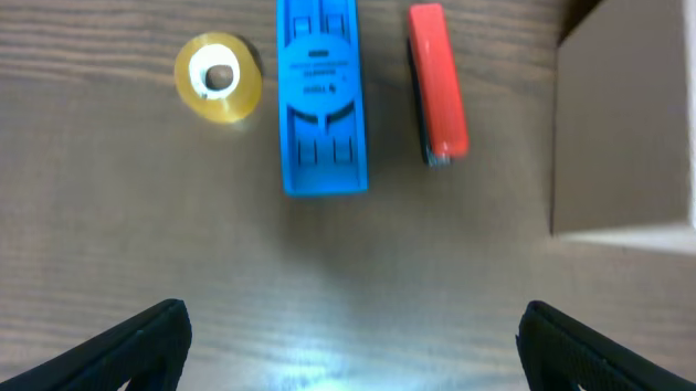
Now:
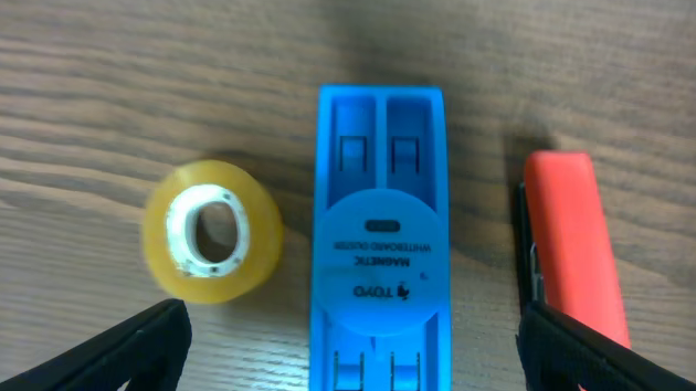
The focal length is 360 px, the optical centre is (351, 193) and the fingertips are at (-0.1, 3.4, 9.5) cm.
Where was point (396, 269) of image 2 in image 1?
[327, 76]
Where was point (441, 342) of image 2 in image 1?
[357, 120]
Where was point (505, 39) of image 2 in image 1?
out of view
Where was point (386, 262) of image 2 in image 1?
[321, 72]
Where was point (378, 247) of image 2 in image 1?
[316, 65]
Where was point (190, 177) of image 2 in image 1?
[202, 41]
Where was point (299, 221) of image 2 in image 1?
[273, 73]
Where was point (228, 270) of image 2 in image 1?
[229, 93]
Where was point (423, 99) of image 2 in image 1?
out of view
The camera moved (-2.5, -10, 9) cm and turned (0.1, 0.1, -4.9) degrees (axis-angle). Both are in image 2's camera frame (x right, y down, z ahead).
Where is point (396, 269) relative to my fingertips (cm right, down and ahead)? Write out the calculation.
Match in image 1: (327, 76)
Lens distortion: small
Corrected for the turn = (327, 76) rotated by (-0.1, -0.1, 4.9) degrees = (336, 75)
Disparity in y = 75 - 269 = -194 px
Pixels from centre = 75 - 193 = -118 px
Depth = (focal length * move down - pixels from centre * move ahead) / disparity = (360 * (-10) - (-118) * 9) / (-194) = (-3600 - (-1062)) / (-194) = -2538 / (-194) = 13.1 cm
Right of the camera = (x - centre x) * depth / focal length = (396 - 351) * 13.1 / 360 = 1.6 cm
Down from the camera = (y - centre y) * depth / focal length = (269 - 193) * 13.1 / 360 = 2.8 cm
Offset = (right, down, depth) - fingertips = (1.6, 2.8, 13.1) - (-0.1, 3.4, 9.5) = (1.7, -0.6, 3.6) cm
Is that point where the fingertips would close? no
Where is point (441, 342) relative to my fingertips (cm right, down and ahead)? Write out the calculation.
Match in image 1: (357, 120)
Lens distortion: small
Corrected for the turn = (357, 120) rotated by (-0.1, -0.1, 4.9) degrees = (363, 121)
Disparity in y = 121 - 342 = -221 px
Pixels from centre = 121 - 193 = -72 px
Depth = (focal length * move down - pixels from centre * move ahead) / disparity = (360 * (-10) - (-72) * 9) / (-221) = (-3600 - (-648)) / (-221) = -2952 / (-221) = 13.4 cm
Right of the camera = (x - centre x) * depth / focal length = (441 - 351) * 13.4 / 360 = 3.4 cm
Down from the camera = (y - centre y) * depth / focal length = (342 - 193) * 13.4 / 360 = 5.5 cm
Offset = (right, down, depth) - fingertips = (3.4, 5.5, 13.4) - (-0.1, 3.4, 9.5) = (3.5, 2.1, 3.9) cm
Is that point where the fingertips would close? no
